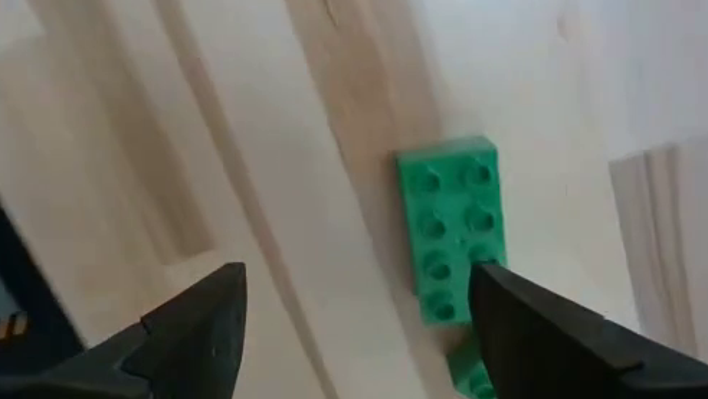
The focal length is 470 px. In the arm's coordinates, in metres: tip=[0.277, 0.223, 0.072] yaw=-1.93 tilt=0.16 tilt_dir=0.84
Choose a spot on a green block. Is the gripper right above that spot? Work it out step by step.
Green block: at (455, 225)
Spot straight below the gripper: (365, 198)
Offset right in the picture ~ 0.032 m
Offset up in the picture ~ -0.005 m
Picture right, in the arm's axes = (cos(yaw), sin(yaw)) = (cos(-1.93), sin(-1.93)) = (-0.352, -0.936)
Picture up, in the arm's axes = (-sin(yaw), cos(yaw)) = (0.936, -0.352)
Move = offset right * picture right + offset up * picture up = 0.032 * (-0.352, -0.936) + (-0.005) * (0.936, -0.352) = (-0.016, -0.028) m
Target = tip + move = (0.277, 0.223) + (-0.016, -0.028) = (0.261, 0.195) m
Distance to move = sqrt((-0.016)**2 + (-0.028)**2) = 0.032 m
Lined up (within 0.02 m)? 0.032 >= 0.02, so no
